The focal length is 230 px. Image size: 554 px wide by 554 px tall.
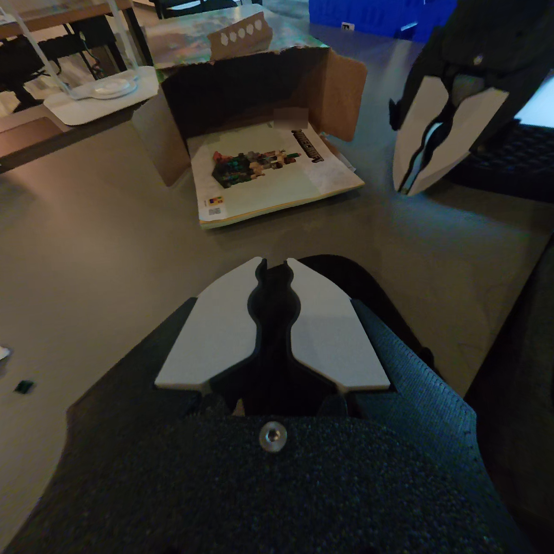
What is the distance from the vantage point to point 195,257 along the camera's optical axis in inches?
9.07

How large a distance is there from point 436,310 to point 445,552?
7.31 inches

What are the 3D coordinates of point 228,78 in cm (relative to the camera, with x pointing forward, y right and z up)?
(28.1, -5.8, 24.0)

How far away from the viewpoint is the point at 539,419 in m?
0.131

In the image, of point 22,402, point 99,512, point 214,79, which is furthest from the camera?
point 214,79

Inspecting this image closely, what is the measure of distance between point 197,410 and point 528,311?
9.47 inches

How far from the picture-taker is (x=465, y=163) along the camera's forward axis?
0.256 metres

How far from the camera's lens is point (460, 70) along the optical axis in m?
0.191

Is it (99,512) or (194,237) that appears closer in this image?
(99,512)

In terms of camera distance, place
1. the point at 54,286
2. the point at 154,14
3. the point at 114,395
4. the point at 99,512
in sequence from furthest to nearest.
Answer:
the point at 154,14
the point at 54,286
the point at 114,395
the point at 99,512

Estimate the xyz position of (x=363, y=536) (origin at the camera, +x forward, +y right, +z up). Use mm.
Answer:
(37, 14, -42)

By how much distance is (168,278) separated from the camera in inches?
8.61

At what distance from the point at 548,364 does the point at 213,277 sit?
245 millimetres

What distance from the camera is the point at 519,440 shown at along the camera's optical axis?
0.131 meters

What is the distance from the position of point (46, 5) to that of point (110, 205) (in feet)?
5.692

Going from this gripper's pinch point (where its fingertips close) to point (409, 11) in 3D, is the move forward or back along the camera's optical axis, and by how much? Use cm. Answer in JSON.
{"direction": "forward", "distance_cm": 35.5}

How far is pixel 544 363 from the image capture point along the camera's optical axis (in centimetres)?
14.6

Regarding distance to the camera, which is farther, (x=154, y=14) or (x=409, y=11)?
(x=154, y=14)

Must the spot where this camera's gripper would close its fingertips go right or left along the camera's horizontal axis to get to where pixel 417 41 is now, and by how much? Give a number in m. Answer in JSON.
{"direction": "right", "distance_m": 0.314}

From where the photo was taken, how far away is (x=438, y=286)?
7.87 inches

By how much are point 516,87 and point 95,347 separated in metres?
0.380

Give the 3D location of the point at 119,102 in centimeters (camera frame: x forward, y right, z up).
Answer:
(41.9, -28.3, 31.4)

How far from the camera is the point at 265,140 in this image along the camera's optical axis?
32.3 centimetres

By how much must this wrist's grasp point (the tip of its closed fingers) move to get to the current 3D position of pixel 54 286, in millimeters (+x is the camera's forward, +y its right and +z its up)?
(76, -209, -18)

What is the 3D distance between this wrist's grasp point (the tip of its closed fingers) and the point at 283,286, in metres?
0.049

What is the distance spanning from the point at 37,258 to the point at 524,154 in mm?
533

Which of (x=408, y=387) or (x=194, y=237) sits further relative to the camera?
(x=194, y=237)
